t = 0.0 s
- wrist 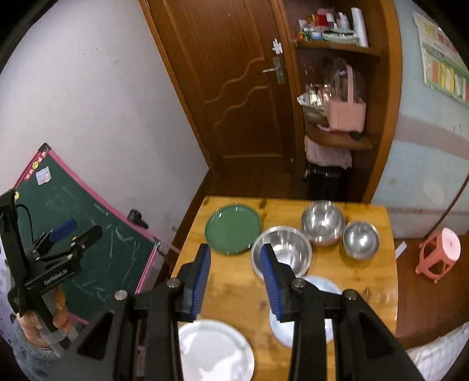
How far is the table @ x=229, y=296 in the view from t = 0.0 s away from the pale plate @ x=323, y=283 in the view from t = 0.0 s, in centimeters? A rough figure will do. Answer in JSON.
{"estimate_cm": 24}
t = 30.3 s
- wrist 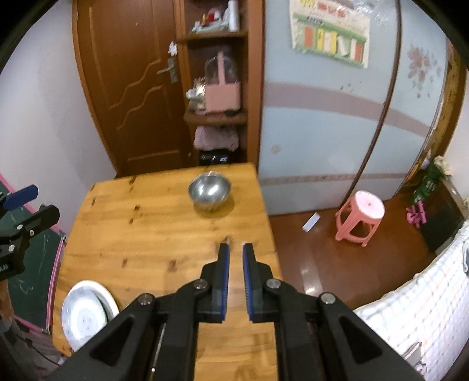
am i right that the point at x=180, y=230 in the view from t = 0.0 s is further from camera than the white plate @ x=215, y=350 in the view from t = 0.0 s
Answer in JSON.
{"estimate": true}
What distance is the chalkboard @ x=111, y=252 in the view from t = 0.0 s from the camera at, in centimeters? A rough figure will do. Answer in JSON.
{"estimate_cm": 58}
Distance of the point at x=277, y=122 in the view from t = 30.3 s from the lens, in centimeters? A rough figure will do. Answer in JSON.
{"estimate_cm": 74}
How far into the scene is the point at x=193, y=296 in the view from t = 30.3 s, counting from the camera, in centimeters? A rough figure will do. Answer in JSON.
{"estimate_cm": 7}
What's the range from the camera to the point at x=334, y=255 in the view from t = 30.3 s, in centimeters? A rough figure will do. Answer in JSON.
{"estimate_cm": 105}
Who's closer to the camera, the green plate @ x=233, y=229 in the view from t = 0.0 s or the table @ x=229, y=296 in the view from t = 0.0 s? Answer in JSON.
{"estimate": "table"}
